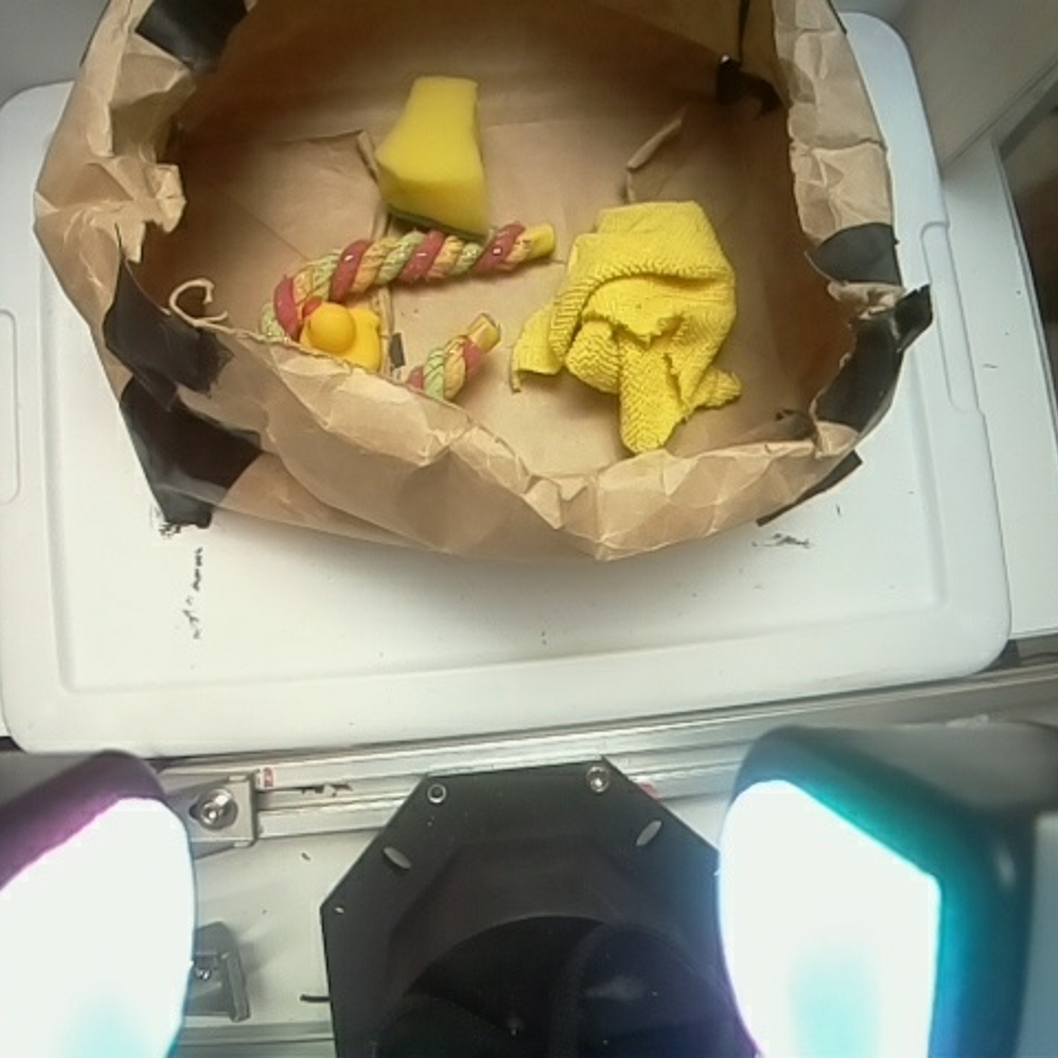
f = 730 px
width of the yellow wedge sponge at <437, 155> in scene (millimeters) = 38
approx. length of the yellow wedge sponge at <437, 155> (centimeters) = 6.0
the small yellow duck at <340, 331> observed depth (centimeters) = 27.5
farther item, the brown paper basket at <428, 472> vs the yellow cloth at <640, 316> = yellow cloth
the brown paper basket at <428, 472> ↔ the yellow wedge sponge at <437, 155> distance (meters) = 0.153
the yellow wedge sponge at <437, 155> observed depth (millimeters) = 269
